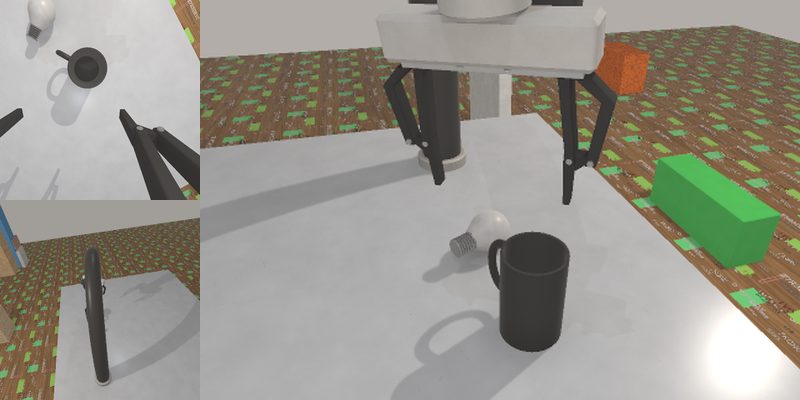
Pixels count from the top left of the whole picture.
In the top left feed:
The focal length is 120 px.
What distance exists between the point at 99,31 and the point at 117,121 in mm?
245

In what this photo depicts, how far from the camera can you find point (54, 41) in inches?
11.42

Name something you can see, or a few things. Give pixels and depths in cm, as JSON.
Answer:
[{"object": "bulb", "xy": [40, 16], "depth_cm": 23.2}, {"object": "mug", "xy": [85, 67], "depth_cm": 31.1}]

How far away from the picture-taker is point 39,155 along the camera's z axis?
359 millimetres

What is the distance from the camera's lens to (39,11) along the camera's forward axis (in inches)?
8.88

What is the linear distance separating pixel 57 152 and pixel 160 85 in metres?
0.36

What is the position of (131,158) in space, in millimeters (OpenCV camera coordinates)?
(99, 184, 398)

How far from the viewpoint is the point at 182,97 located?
36.8 centimetres

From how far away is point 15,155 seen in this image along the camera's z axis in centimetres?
34.9

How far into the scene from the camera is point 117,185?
419 mm

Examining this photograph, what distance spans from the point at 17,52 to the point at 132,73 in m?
0.30

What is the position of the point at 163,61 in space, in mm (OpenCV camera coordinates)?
(165, -101, 336)

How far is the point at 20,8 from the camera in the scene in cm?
26.4

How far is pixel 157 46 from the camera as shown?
0.33m

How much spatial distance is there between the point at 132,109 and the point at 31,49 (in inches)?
12.23
